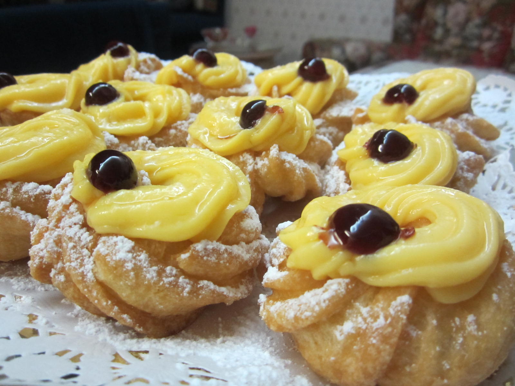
> How far is the yellow pastry cream swirl near (415, 257) from where the picture was taken in cm? Digits only.
15.3
> Please compute the straight-line distance between the spot at (131, 286) and the yellow pastry cream swirl near (415, 257). (Unit: cm) Digits only.
8.2
> How far does the glossy cherry on cream near (363, 228) sit from the cream filled pastry near (149, 236) in cm? Digits only.
6.2
> Estimate how far from the lens the cream filled pastry near (149, 236) is. (Unit: cm) Digits only.
17.0
